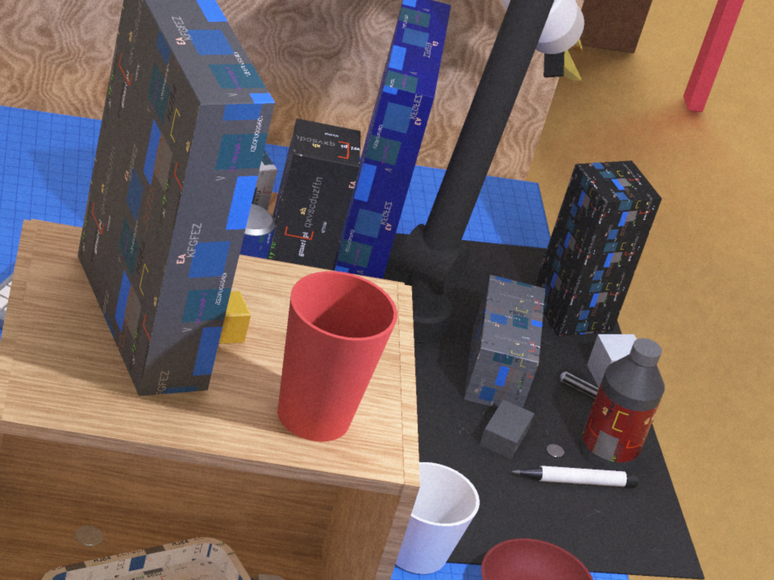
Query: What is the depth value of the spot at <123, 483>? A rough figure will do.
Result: 207 centimeters.
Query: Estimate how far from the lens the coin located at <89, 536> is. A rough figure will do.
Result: 206 centimeters.
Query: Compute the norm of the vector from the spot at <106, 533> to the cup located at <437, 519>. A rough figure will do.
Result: 33 centimeters.
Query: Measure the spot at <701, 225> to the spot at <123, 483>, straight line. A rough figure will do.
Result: 234 centimeters.
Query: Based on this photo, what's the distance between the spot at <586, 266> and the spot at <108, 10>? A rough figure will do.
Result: 66 centimeters.
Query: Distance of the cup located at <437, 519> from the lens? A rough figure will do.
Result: 217 centimeters.
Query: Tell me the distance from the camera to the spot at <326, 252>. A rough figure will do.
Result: 233 centimeters.
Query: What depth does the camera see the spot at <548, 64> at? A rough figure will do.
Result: 241 centimeters.
